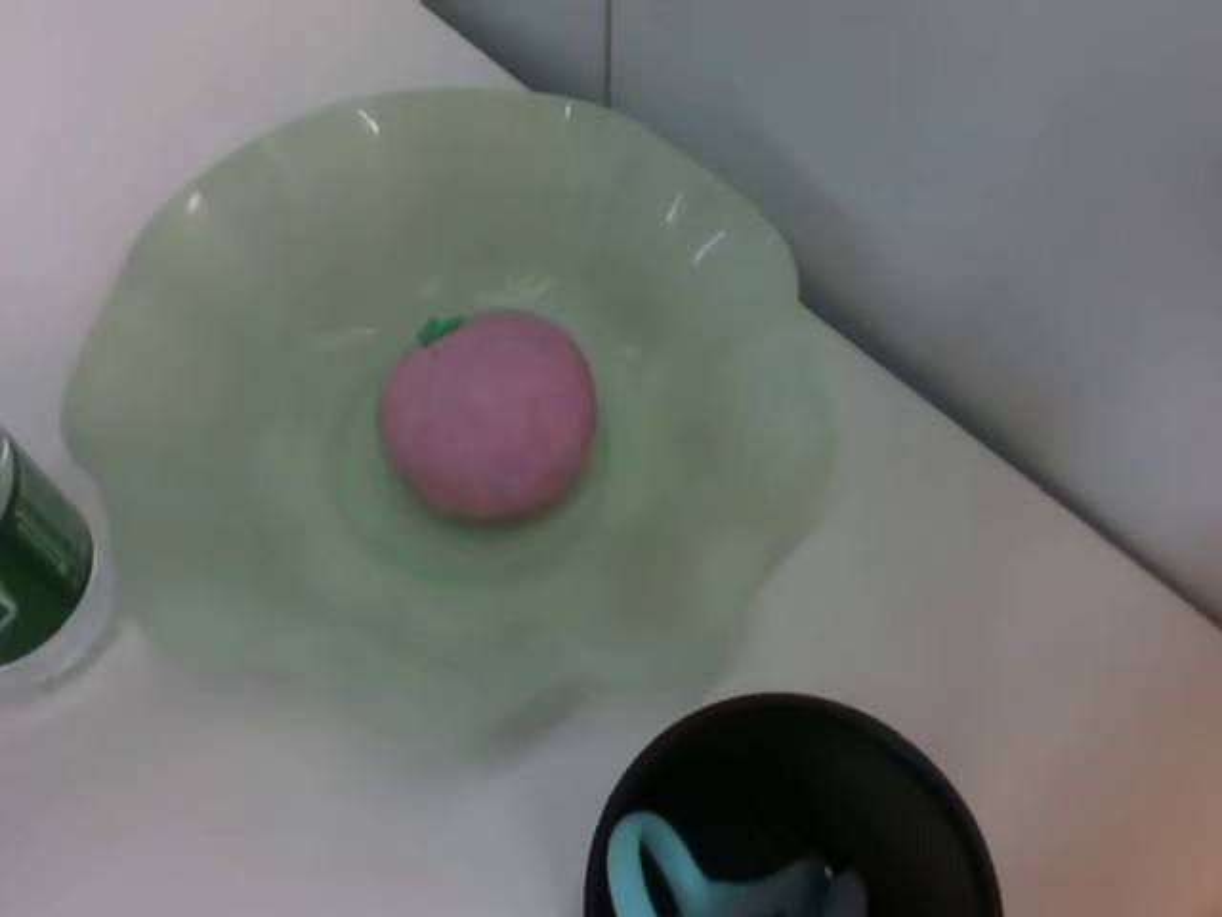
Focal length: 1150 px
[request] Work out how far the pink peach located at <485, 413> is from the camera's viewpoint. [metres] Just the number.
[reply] 0.332
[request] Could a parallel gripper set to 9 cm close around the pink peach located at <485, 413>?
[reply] yes
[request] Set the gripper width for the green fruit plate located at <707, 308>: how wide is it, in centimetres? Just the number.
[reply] 22.4
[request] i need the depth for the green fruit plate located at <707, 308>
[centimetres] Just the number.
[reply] 38.8
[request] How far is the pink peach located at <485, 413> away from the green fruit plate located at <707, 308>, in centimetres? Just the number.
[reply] 9.5
